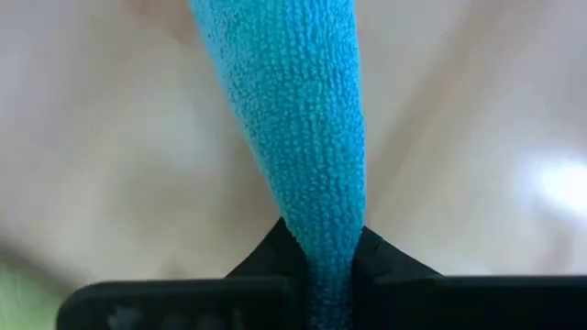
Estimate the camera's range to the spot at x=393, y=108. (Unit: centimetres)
14.0 centimetres
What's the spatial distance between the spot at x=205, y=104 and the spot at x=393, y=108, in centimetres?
8.6 centimetres
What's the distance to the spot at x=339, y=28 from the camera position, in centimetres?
8.5 centimetres
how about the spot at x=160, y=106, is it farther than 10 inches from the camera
nope
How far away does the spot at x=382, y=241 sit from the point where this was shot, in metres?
0.074 metres
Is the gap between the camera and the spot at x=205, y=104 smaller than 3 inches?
nope
